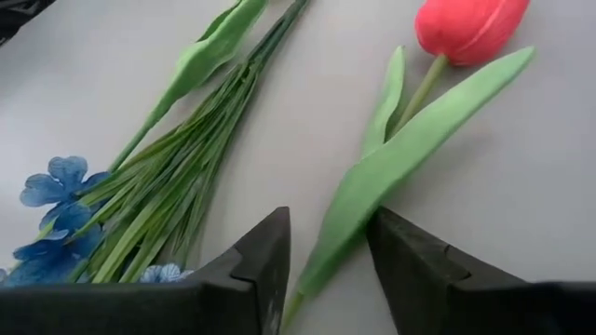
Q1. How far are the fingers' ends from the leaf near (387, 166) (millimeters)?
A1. 30 mm.

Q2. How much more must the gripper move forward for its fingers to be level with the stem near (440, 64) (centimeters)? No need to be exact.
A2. 2 cm.

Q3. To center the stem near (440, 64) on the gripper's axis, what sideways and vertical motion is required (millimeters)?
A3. Right: 39 mm and up: 53 mm.

